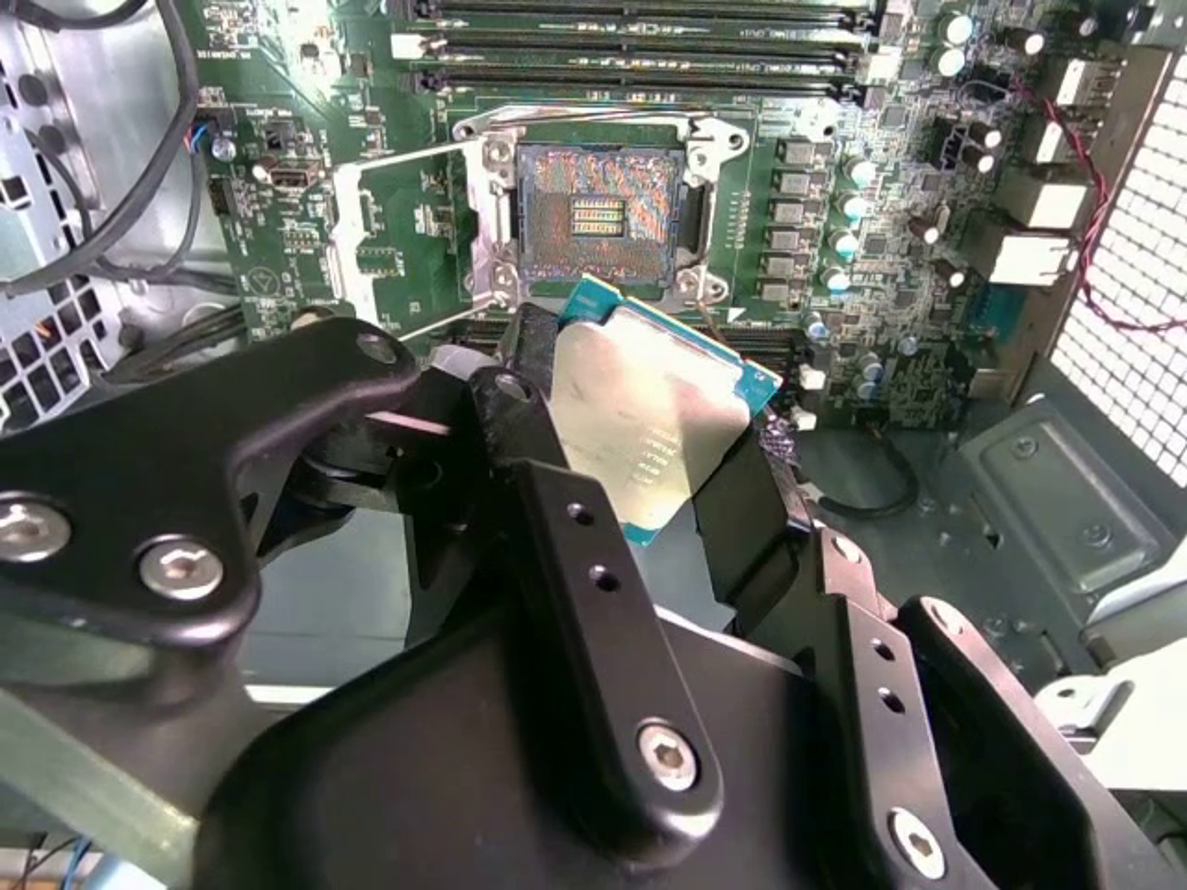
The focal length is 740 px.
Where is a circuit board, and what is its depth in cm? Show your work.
Location: (427, 162)
Edge pixels: (219, 214), (972, 214)
Apparent span = 972 - 219 = 753 px
Physical span ≈ 27.8 cm
Depth = focal length × physical span / apparent span = 740 × 27.8 / 753 = 27.3 cm
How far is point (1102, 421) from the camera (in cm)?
23.4
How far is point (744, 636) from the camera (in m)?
0.118
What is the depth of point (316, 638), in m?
0.291
